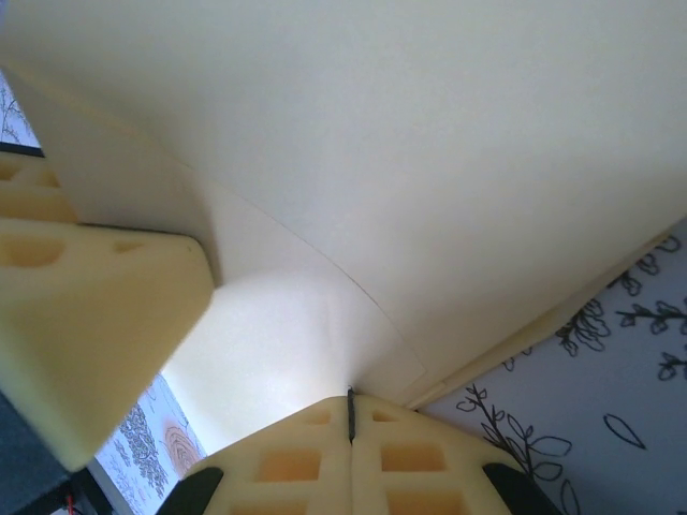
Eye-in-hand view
What's the distance to pixel <663, 223> from the camera position? Round it. -> 5 centimetres.
Please tell me the depth of pixel <368, 278> as seen from the camera. Round it. -> 8 centimetres.
Pixel <144, 161> vs pixel <486, 319>: is the first one nearer the camera? (Y/N) -> N.
So how far away from us is pixel <528, 386> in this picture? Round it. -> 7 centimetres.
Pixel <579, 341> and pixel <144, 161>: distance? Round it. -> 9 centimetres.
Can you tell how far pixel <579, 341> is from the camera? Round it. -> 6 centimetres.
depth of pixel <32, 303>
Round it. -> 6 centimetres.
